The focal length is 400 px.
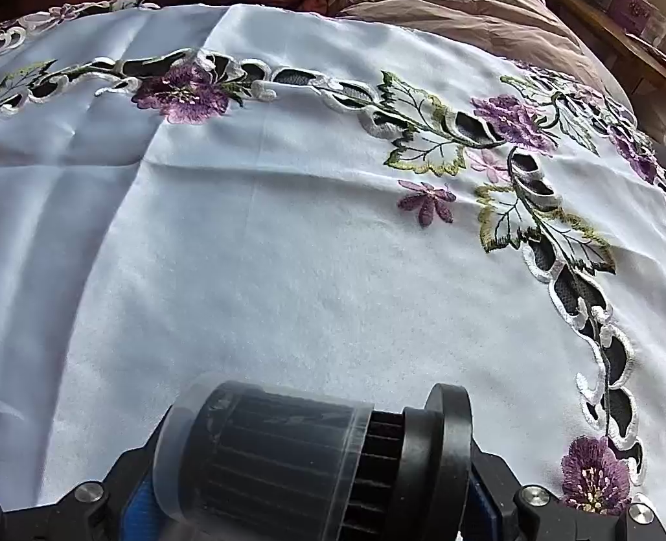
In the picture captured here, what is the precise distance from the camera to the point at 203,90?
0.20 metres

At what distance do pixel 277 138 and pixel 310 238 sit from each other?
0.06 m

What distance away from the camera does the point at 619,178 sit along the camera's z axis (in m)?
0.24

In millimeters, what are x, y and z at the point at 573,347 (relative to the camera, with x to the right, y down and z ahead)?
(108, 32, 153)

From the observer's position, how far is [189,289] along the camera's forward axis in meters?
0.14

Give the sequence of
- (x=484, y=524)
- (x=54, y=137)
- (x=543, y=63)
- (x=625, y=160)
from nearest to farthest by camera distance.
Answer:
(x=484, y=524), (x=54, y=137), (x=625, y=160), (x=543, y=63)

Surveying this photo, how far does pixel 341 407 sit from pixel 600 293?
6.42 inches

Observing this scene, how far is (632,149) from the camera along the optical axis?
27.8 cm

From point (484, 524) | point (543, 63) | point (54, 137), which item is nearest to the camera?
point (484, 524)

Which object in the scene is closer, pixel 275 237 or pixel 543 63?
pixel 275 237

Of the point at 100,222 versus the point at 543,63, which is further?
the point at 543,63

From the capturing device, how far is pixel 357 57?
24.6 centimetres

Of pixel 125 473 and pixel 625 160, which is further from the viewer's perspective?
pixel 625 160

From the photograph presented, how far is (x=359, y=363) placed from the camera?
133 millimetres

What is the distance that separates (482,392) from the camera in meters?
0.14

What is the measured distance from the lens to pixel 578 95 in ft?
1.00

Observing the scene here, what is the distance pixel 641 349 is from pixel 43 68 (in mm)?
408

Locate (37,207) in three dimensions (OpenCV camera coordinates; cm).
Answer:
(-13.0, -3.2, 14.0)

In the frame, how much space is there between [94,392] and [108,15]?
32.4 cm

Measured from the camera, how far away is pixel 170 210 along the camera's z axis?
151mm

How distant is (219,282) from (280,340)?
0.101 ft

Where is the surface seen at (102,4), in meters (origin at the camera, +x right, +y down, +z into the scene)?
(-0.217, -0.269, 0.276)

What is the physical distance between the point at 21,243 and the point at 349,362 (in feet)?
0.47
